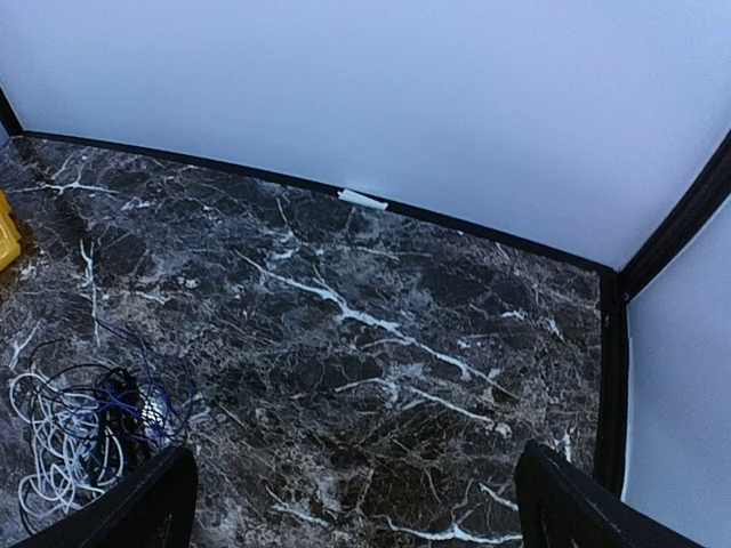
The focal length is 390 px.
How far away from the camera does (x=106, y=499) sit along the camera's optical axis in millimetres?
61

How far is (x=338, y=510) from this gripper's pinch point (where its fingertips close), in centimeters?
23.5

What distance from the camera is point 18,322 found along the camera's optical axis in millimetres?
357

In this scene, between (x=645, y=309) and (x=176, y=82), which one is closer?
(x=645, y=309)

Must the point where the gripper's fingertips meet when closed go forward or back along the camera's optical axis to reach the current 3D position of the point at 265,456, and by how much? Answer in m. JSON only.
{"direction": "forward", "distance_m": 0.211}

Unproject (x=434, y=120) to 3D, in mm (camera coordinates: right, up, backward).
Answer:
(84, 162, -384)

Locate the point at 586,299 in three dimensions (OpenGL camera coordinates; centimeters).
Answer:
(27.0, -2.9, -40.2)

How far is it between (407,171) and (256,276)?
8.40 inches

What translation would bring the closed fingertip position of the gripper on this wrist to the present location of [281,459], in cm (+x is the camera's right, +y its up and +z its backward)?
(-6.2, -10.5, -21.0)

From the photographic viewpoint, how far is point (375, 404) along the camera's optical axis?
0.335 m

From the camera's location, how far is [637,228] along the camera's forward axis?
39.0 centimetres

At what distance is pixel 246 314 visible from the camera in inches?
14.98

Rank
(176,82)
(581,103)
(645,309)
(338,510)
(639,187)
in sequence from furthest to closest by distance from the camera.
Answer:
(176,82), (645,309), (639,187), (581,103), (338,510)

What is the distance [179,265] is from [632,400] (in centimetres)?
54.8

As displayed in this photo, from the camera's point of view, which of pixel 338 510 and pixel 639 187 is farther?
pixel 639 187

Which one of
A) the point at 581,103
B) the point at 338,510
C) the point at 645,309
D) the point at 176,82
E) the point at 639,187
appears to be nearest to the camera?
the point at 338,510

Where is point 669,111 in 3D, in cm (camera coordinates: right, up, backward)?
(30.2, 15.7, -26.8)

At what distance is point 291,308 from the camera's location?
15.20 inches

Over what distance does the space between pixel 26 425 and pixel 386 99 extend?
20.51 inches

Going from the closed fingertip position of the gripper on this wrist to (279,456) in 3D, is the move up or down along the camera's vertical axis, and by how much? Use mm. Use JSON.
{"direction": "down", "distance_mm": 102}

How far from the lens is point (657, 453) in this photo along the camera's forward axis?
0.285m

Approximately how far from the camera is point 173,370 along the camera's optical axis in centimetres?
34.3

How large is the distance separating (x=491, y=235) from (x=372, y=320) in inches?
7.40

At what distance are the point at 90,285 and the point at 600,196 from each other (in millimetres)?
600

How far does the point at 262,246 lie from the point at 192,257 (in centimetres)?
8.2

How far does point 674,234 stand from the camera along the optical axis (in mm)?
348

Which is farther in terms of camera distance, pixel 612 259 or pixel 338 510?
pixel 612 259
